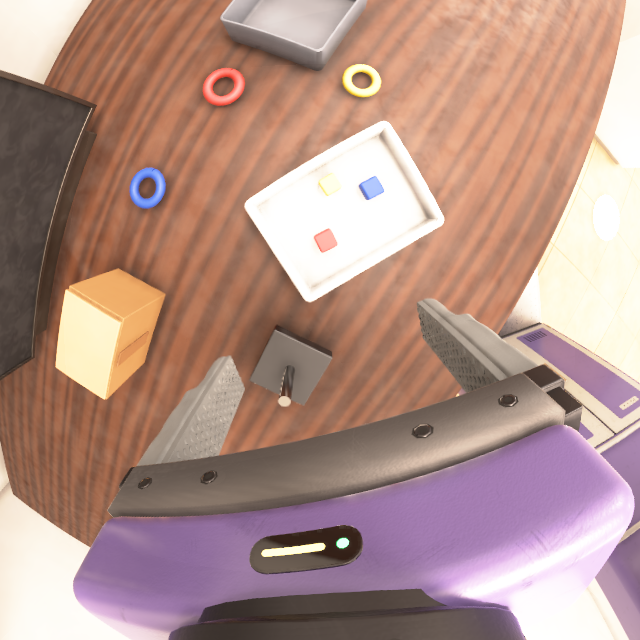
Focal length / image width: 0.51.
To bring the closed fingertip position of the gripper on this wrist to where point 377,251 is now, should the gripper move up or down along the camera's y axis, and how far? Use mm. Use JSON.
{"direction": "up", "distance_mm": 109}

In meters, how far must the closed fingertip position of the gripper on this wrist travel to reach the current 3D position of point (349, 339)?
0.334

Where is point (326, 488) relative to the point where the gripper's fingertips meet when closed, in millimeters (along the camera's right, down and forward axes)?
(-3, 16, -128)

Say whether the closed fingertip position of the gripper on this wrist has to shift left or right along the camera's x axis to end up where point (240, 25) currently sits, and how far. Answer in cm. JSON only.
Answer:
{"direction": "left", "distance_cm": 11.1}

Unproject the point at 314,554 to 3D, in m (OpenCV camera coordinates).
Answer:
(-0.001, 0.036, 0.042)

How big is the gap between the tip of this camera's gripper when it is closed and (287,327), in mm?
328

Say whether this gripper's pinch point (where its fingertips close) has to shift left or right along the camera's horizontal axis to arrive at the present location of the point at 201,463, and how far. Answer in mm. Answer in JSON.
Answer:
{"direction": "left", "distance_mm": 34}

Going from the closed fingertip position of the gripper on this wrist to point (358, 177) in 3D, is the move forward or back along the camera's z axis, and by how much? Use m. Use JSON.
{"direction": "forward", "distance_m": 0.233}

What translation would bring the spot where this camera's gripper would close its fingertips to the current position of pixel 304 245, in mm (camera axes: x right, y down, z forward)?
(-26, -120, 263)

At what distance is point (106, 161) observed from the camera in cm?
41.6

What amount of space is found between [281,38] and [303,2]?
0.135 meters

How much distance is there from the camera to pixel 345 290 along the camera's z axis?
49.1cm

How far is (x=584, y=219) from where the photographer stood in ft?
4.222

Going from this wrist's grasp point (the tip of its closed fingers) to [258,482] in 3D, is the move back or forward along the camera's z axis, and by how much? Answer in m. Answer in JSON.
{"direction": "back", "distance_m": 0.122}

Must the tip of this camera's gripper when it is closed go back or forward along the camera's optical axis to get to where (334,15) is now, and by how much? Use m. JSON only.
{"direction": "forward", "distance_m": 0.162}

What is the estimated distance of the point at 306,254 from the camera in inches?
17.78

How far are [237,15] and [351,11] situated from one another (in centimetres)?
16.9

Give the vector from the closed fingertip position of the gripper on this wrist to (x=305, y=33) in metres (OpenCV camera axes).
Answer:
(-0.026, -0.449, 0.173)

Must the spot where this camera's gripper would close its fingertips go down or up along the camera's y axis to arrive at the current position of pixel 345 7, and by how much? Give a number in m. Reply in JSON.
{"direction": "up", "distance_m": 0.504}
